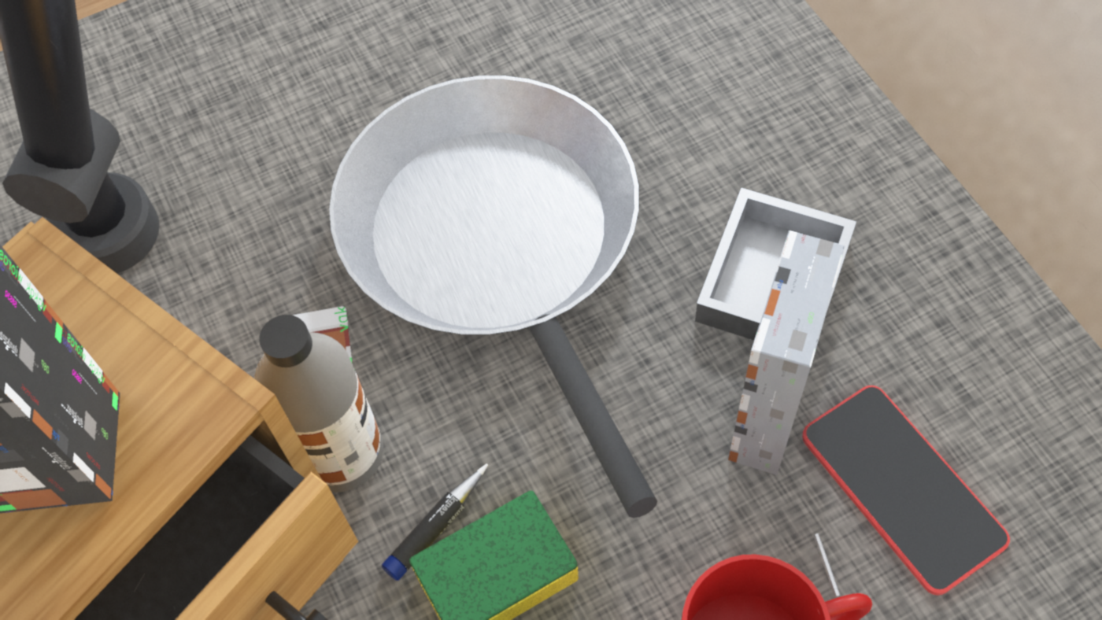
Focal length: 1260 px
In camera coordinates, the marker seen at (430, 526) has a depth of 34.6 inches.
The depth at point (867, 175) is 40.4 inches.
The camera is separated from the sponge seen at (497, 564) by 33.3 inches.
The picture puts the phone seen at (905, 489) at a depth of 34.9 inches.
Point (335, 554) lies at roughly 29.2 inches from the camera.
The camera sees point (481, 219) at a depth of 40.0 inches.
